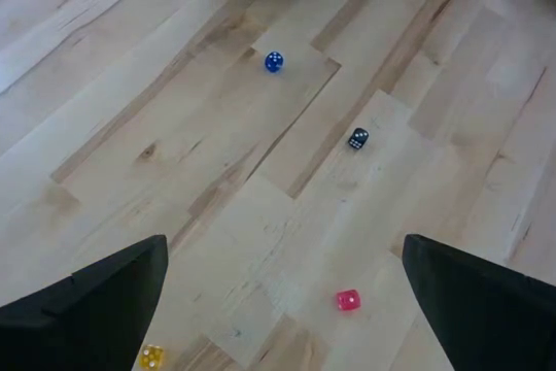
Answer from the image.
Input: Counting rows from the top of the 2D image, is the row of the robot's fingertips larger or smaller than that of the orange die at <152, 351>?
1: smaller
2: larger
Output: 1: smaller
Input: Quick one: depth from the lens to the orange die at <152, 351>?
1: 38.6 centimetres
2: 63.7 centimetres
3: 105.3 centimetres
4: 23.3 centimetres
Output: 4: 23.3 centimetres
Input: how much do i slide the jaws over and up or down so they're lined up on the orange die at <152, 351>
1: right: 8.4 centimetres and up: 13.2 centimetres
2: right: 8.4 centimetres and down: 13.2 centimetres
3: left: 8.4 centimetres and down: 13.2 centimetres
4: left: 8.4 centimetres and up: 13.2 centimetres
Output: 3: left: 8.4 centimetres and down: 13.2 centimetres
